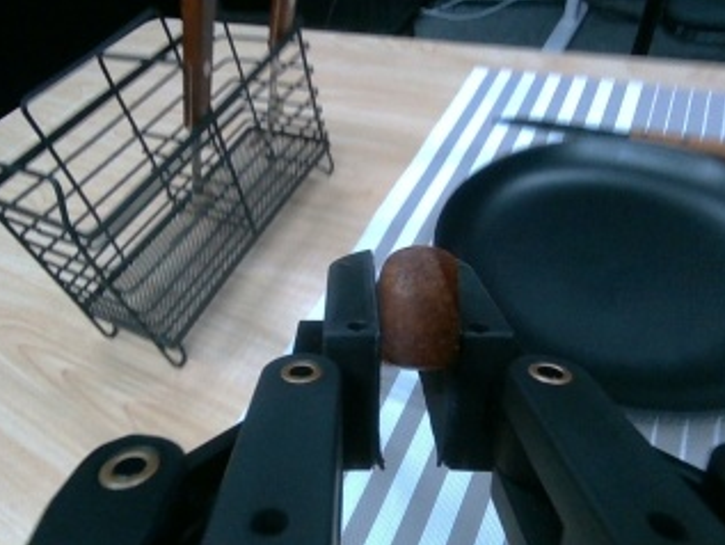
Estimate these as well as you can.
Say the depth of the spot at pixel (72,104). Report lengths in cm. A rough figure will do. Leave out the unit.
58
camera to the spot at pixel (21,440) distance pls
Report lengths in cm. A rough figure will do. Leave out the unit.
29
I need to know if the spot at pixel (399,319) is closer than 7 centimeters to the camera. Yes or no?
no
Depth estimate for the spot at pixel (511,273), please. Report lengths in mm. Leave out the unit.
315
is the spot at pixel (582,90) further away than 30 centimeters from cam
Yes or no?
yes
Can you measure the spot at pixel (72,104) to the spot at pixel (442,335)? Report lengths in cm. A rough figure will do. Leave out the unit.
64
